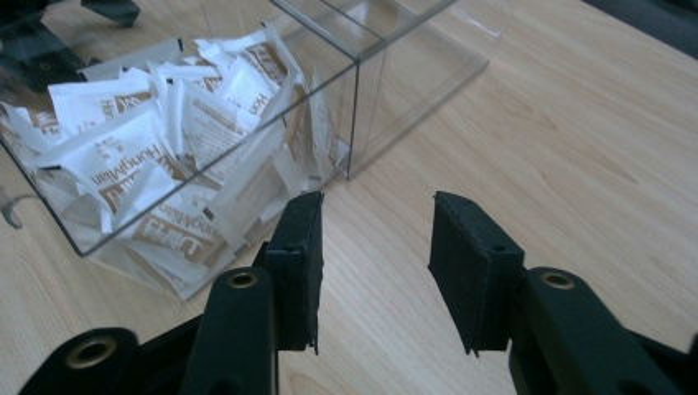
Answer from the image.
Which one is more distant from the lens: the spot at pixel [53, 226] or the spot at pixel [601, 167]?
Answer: the spot at pixel [601, 167]
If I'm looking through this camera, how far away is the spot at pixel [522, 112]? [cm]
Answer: 30.6 centimeters
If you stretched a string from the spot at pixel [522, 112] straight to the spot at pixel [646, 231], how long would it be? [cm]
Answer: 12.7 centimeters
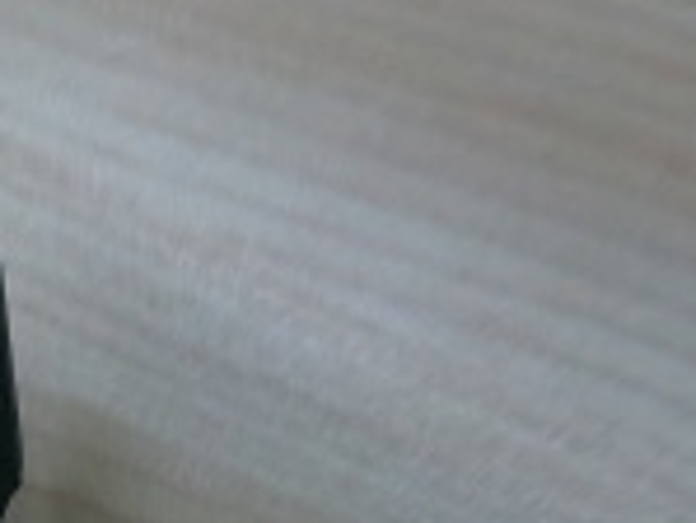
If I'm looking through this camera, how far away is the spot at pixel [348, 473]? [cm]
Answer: 10.5 centimeters
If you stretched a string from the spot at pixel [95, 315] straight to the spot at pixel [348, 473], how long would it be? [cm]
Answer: 3.3 centimeters
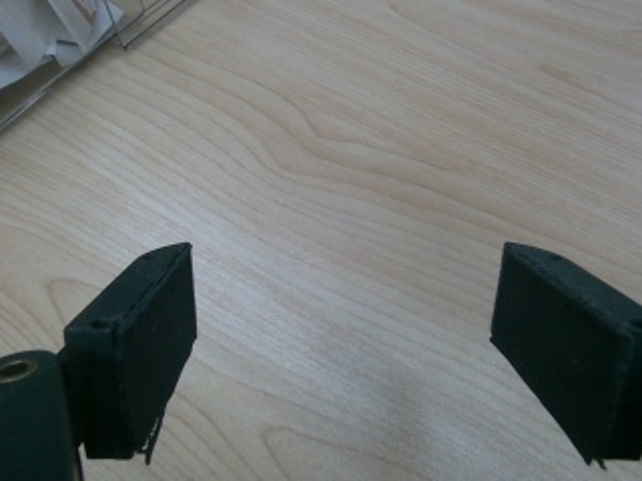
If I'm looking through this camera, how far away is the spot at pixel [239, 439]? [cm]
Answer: 13.9 centimeters
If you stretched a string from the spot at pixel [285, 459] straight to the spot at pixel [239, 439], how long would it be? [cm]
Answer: 1.6 centimeters
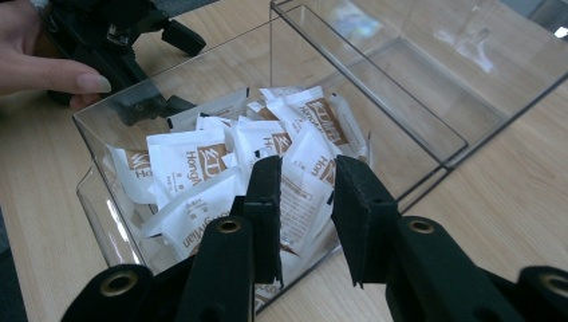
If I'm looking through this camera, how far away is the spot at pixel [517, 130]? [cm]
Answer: 28.8 centimeters
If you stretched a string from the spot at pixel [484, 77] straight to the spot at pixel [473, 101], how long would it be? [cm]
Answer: 4.1 centimeters
